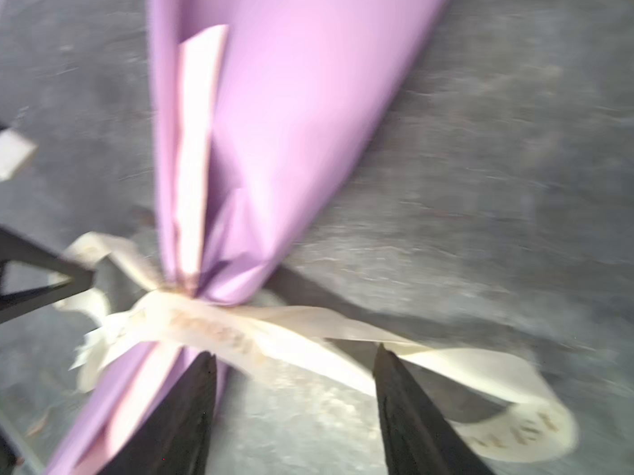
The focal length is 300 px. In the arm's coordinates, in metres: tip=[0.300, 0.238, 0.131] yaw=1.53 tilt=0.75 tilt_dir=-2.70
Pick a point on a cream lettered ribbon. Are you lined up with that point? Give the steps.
Cream lettered ribbon: pixel (325, 333)
Going straight down, the gripper lands at: (363, 308)
Gap right in the image ≈ -0.022 m
Gap up in the image ≈ -0.012 m
Image right, in the arm's axes = (cos(yaw), sin(yaw)) = (cos(1.53), sin(1.53)) = (0.041, 0.999)
Image up, in the arm's axes = (-sin(yaw), cos(yaw)) = (-0.999, 0.041)
Move = gap right * image right + gap up * image up = -0.022 * (0.041, 0.999) + (-0.012) * (-0.999, 0.041) = (0.011, -0.022) m
Target = tip + move = (0.300, 0.238) + (0.011, -0.022) = (0.311, 0.216) m
Distance to move = sqrt(0.011^2 + (-0.022)^2) = 0.025 m
Lined up (within 0.02 m)? 0.025 >= 0.02, so no
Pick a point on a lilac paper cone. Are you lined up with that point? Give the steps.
Lilac paper cone: pixel (303, 99)
Going straight down, the gripper lands at: (363, 308)
Gap right in the image ≈ -0.010 m
Gap up in the image ≈ 0.104 m
Image right, in the arm's axes = (cos(yaw), sin(yaw)) = (cos(1.53), sin(1.53)) = (0.041, 0.999)
Image up, in the arm's axes = (-sin(yaw), cos(yaw)) = (-0.999, 0.041)
Move = gap right * image right + gap up * image up = -0.010 * (0.041, 0.999) + 0.104 * (-0.999, 0.041) = (-0.104, -0.006) m
Target = tip + move = (0.300, 0.238) + (-0.104, -0.006) = (0.196, 0.232) m
Distance to move = sqrt((-0.104)^2 + (-0.006)^2) = 0.104 m
Lined up (within 0.02 m)? 0.104 >= 0.02, so no
